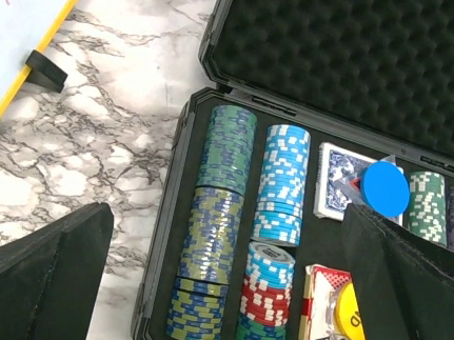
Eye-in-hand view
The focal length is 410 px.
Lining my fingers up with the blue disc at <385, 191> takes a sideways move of 12.8 centimeters to the right.
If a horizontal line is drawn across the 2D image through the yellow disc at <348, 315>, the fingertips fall above it.
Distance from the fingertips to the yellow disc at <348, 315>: 20.7 centimeters.
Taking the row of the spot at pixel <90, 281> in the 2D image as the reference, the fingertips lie above it.
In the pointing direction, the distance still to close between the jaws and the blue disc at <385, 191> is 12.8 centimeters.
